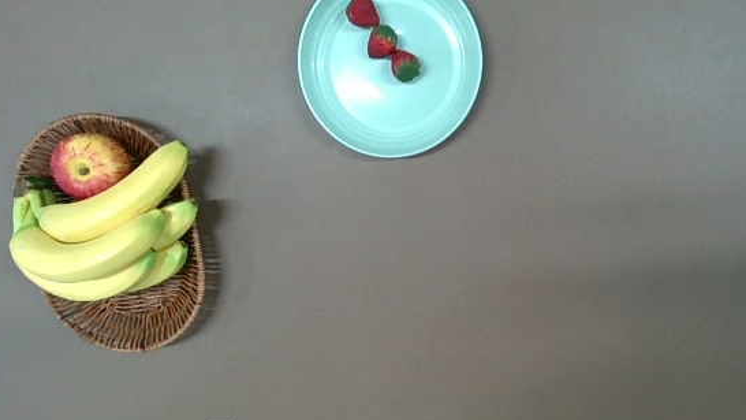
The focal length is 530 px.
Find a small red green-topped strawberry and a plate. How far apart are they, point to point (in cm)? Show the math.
Small red green-topped strawberry: at (403, 63), depth: about 55.5 cm
Plate: at (385, 118), depth: about 59.7 cm
Offset across the image: about 5.2 cm
Depth offset = 59.7 - 55.5 = 4.2 cm
Distance = sqrt(offset across the image^2 + depth offset^2) = sqrt(5.2^2 + 4.2^2) = 6.7 cm
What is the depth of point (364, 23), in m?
0.56
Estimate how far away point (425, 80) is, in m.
0.59
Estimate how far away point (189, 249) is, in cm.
63.3
